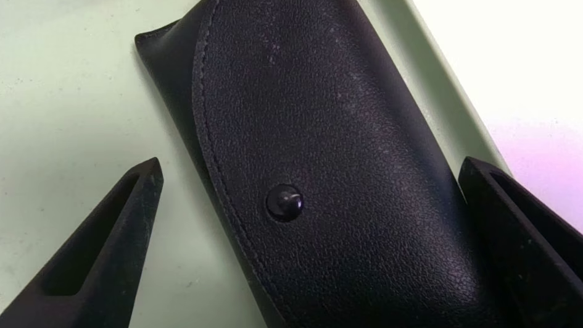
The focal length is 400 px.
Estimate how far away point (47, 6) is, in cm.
15.6
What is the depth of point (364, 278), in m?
0.10
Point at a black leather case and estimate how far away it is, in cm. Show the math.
Location: (392, 320)
Edges: (235, 243), (439, 148)
Apparent size = √((439 - 235)² + (243 - 148)²) = 225 px
Actual size ≈ 6.2 cm
Depth = focal length · actual size / apparent size = 400 · 6.2 / 225 = 11.0 cm
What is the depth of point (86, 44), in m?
0.15
